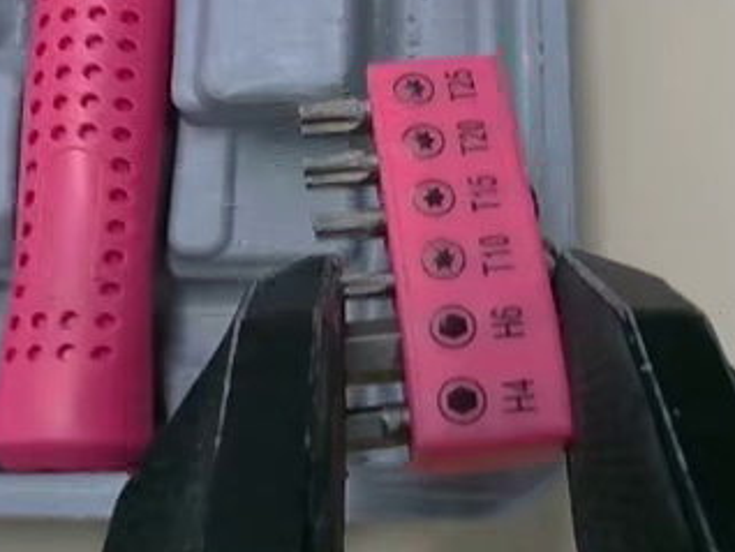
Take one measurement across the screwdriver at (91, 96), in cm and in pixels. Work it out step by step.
True size ≈ 2.1 cm
Edge pixels: (23, 94), (166, 100)
Size in pixels = √((166 - 23)² + (100 - 94)²) = 143 px
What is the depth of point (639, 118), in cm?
13.8
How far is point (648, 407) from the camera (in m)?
0.07
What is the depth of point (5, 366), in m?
0.12
